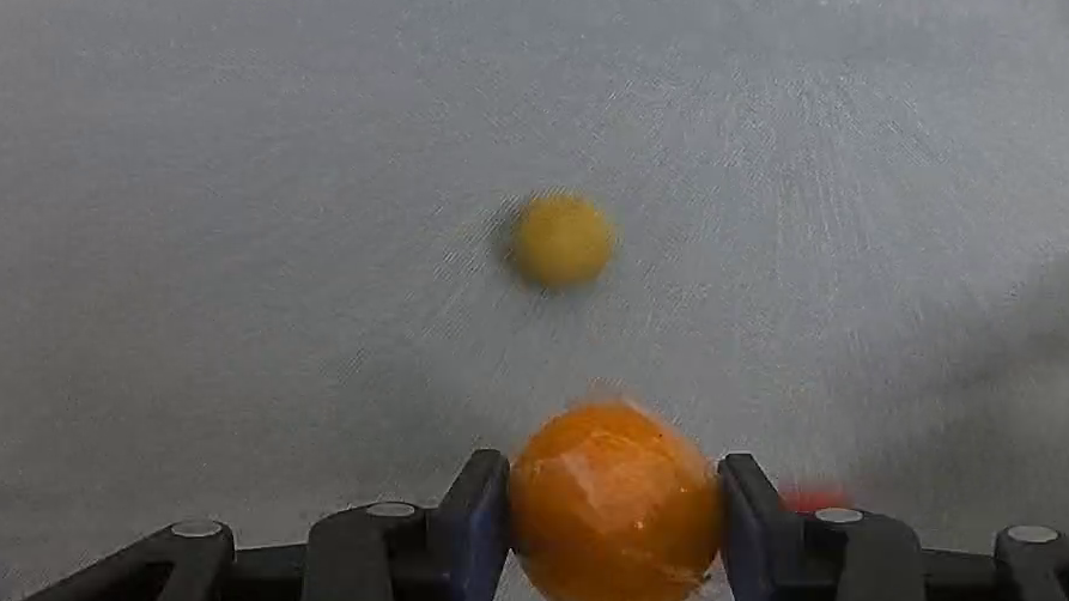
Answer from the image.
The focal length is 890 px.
Planning a pinch grasp on the yellow fruit at <560, 243>: how wide is it?
About 2.9 cm.
distance the yellow fruit at <560, 243> and the larger orange fruit at <614, 503>
About 12.7 cm.
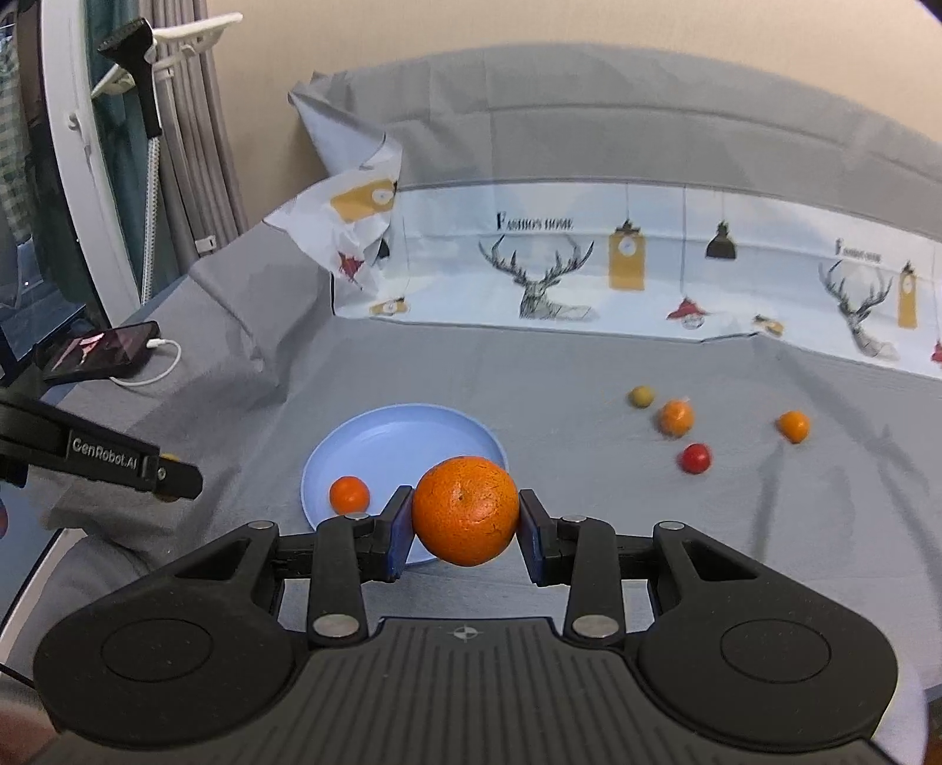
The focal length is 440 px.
Planning a pinch grasp on the small orange at <465, 505>: how wide is it?
About 3.0 cm.
distance the phone at <119, 352> and the small orange at <465, 505>
About 41.5 cm.
